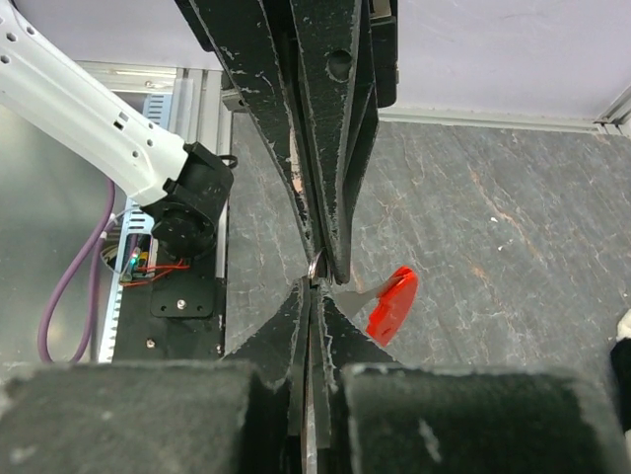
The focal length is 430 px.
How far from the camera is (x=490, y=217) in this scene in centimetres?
62.1

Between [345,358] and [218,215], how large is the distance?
0.368 metres

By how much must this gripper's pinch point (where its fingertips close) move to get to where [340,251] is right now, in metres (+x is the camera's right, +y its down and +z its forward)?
(0.011, -0.012, 0.009)

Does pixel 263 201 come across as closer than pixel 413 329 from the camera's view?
No

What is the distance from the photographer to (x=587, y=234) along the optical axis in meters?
0.633

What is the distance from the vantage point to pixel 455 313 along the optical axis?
53.9 centimetres

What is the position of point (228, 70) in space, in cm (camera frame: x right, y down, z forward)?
(-2.7, -5.2, 13.3)

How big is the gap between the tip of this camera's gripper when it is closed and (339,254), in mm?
18

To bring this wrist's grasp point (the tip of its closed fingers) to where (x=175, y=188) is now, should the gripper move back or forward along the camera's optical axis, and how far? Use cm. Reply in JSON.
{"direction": "forward", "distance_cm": 24.1}

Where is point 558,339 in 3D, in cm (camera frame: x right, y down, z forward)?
(31.2, 13.1, 54.2)

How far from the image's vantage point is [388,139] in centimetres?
66.7

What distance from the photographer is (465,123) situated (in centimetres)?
72.4

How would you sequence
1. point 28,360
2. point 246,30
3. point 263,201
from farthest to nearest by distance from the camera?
point 263,201 → point 28,360 → point 246,30

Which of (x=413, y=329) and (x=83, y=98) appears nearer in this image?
(x=83, y=98)

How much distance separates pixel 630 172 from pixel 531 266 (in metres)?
0.301

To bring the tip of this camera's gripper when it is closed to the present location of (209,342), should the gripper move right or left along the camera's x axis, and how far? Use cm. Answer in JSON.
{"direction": "left", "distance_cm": 11.6}

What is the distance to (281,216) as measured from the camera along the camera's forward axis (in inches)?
22.46

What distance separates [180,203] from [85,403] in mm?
383

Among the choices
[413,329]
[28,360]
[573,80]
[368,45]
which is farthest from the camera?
[573,80]

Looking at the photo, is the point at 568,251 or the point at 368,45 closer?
the point at 368,45

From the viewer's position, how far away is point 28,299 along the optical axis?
0.466 metres

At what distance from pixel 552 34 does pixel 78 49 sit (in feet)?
2.370

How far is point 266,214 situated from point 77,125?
265mm

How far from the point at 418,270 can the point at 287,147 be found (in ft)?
1.475

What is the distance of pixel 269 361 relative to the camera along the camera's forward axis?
7.7 centimetres

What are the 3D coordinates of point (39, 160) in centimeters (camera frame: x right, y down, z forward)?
(-36.0, -10.0, 55.3)

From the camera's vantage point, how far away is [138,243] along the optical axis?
1.697 feet
